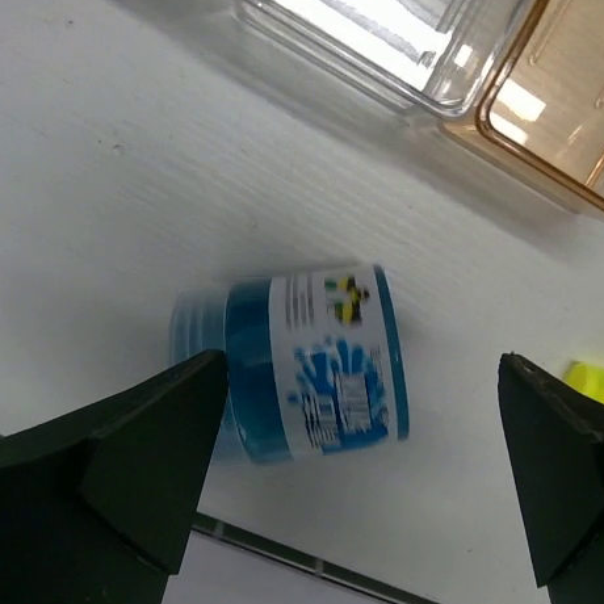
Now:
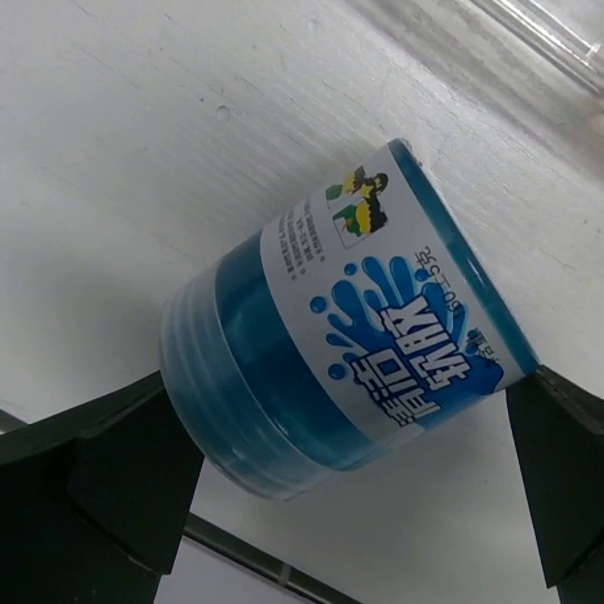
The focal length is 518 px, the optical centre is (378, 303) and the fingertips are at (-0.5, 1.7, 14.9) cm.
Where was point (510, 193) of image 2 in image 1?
[349, 191]
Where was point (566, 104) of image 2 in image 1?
[380, 121]
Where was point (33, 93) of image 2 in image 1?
out of view
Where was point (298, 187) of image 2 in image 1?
[185, 204]
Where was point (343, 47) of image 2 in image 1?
[205, 94]
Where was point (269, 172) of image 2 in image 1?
[161, 193]
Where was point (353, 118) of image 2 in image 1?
[221, 146]
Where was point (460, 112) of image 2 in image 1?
[301, 134]
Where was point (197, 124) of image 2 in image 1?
[98, 160]
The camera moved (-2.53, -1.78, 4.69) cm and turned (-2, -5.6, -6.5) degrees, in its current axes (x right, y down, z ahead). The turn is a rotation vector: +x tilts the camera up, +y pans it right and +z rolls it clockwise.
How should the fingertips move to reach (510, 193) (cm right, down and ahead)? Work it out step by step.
Match in image 1: (349, 191)
Lens distortion: small
Without the rotation = (349, 191) rotated by (2, 5.6, 6.5) degrees = (414, 172)
Parallax in x = 414 - 510 = -96 px
Pixels from centre = 414 - 378 = 36 px
Depth = (focal length * move right - pixels from centre * move ahead) / parallax = (518 * (-2.53) - 36 * 4.69) / (-96) = (-1310.54 - 168.84) / (-96) = -1479.38 / (-96) = 15.4 cm
Right of the camera = (x - centre x) * depth / focal length = (510 - 378) * 15.4 / 518 = 3.9 cm
Down from the camera = (y - centre y) * depth / focal length = (193 - 303) * 15.4 / 518 = -3.3 cm
Offset = (right, down, depth) - fingertips = (3.9, -3.3, 15.4) - (-0.5, 1.7, 14.9) = (4.4, -5.0, 0.5) cm
Between the fingers? no
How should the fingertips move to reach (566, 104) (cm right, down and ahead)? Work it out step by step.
Match in image 1: (380, 121)
Lens distortion: small
Without the rotation = (380, 121) rotated by (2, 5.6, 6.5) degrees = (453, 103)
Parallax in x = 453 - 566 = -113 px
Pixels from centre = 453 - 378 = 75 px
Depth = (focal length * move right - pixels from centre * move ahead) / parallax = (518 * (-2.53) - 75 * 4.69) / (-113) = (-1310.54 - 351.75) / (-113) = -1662.29 / (-113) = 14.7 cm
Right of the camera = (x - centre x) * depth / focal length = (566 - 378) * 14.7 / 518 = 5.3 cm
Down from the camera = (y - centre y) * depth / focal length = (104 - 303) * 14.7 / 518 = -5.6 cm
Offset = (right, down, depth) - fingertips = (5.3, -5.6, 14.7) - (-0.5, 1.7, 14.9) = (5.8, -7.3, -0.2) cm
Between the fingers? no
